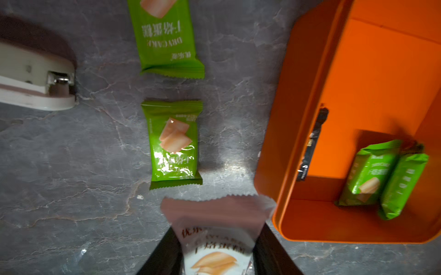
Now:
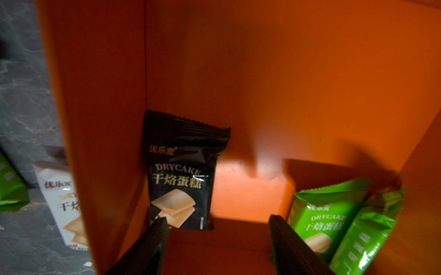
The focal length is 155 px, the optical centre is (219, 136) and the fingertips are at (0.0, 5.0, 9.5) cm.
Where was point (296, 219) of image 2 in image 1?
[361, 168]
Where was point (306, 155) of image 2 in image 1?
[365, 126]
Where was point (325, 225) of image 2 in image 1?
[378, 170]
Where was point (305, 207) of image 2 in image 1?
[368, 157]
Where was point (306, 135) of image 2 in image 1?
[367, 113]
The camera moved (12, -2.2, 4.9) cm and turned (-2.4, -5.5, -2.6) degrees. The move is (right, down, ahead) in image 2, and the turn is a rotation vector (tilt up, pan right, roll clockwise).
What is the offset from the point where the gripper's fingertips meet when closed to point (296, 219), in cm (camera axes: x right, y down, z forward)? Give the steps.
In image 1: (361, 168)
Lens distortion: small
With the camera's turn undone = (361, 168) rotated by (2.4, 5.5, 2.6) degrees = (388, 171)
Disparity in x = 388 − 296 = 92 px
Pixels from centre = 388 − 219 = 169 px
Depth = (focal length × move right − pixels from centre × move ahead) ÷ disparity = (155 × 12 − 169 × 4.9) ÷ 92 = (1860 − 828.1) ÷ 92 = 1031.9 ÷ 92 = 11.2 cm
Right of the camera ≈ 5.6 cm
Down from the camera ≈ 5.7 cm
Offset = (right, down, depth) − fingertips = (5.6, 5.7, 11.2) − (0.0, 5.0, 9.5) = (5.6, 0.7, 1.7) cm
Between the fingers? no
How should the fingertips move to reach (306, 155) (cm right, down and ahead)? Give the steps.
In image 1: (365, 126)
Lens distortion: small
With the camera's turn undone = (365, 126) rotated by (2.4, 5.5, 2.6) degrees = (397, 126)
Disparity in x = 397 − 306 = 91 px
Pixels from centre = 397 − 219 = 178 px
Depth = (focal length × move right − pixels from centre × move ahead) ÷ disparity = (155 × 12 − 178 × 4.9) ÷ 91 = (1860 − 872.2) ÷ 91 = 987.8 ÷ 91 = 10.9 cm
Right of the camera = (x − centre x) × depth ÷ focal length = (306 − 219) × 10.9 ÷ 155 = 6.1 cm
Down from the camera = (y − centre y) × depth ÷ focal length = (155 − 136) × 10.9 ÷ 155 = 1.3 cm
Offset = (right, down, depth) − fingertips = (6.1, 1.3, 10.9) − (0.0, 5.0, 9.5) = (6.1, -3.7, 1.4) cm
Between the fingers? no
